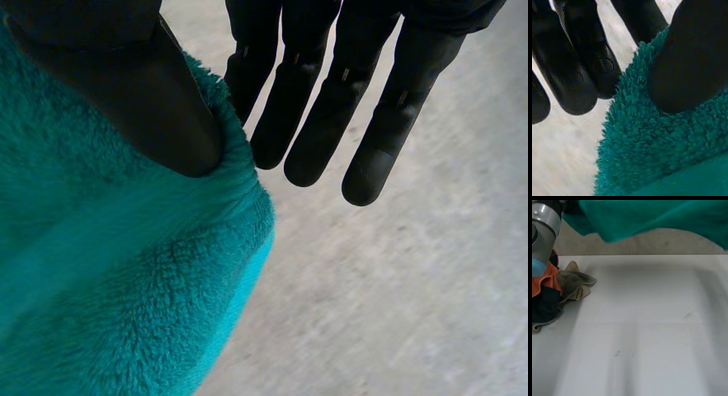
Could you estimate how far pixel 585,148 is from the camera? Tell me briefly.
I'd estimate 0.519 m.
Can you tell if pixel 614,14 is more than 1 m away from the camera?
no
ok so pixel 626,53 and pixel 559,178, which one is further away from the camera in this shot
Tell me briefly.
Pixel 626,53, by depth.
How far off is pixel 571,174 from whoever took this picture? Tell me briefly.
Its depth is about 0.501 m.
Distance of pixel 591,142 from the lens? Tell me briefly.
Somewhere near 0.525 m.
